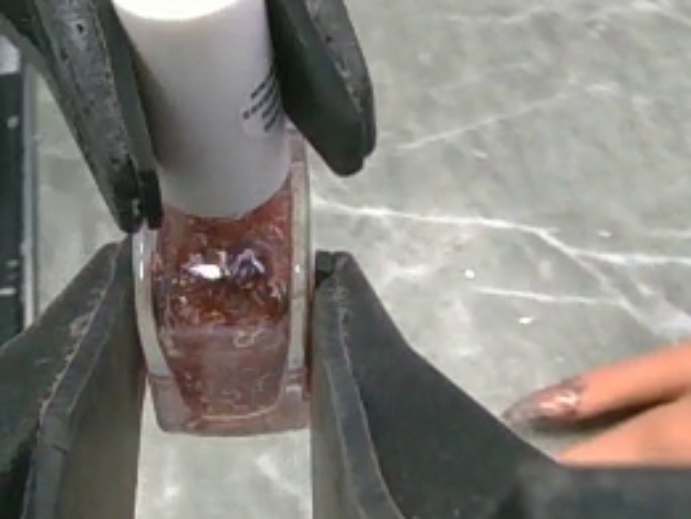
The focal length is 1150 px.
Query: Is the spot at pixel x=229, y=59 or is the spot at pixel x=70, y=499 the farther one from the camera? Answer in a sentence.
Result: I think the spot at pixel x=229, y=59.
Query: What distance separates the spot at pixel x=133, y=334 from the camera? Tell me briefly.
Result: Close to 12.7 cm.
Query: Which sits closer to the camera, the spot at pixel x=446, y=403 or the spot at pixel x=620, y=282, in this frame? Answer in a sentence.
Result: It looks like the spot at pixel x=446, y=403 is nearer.
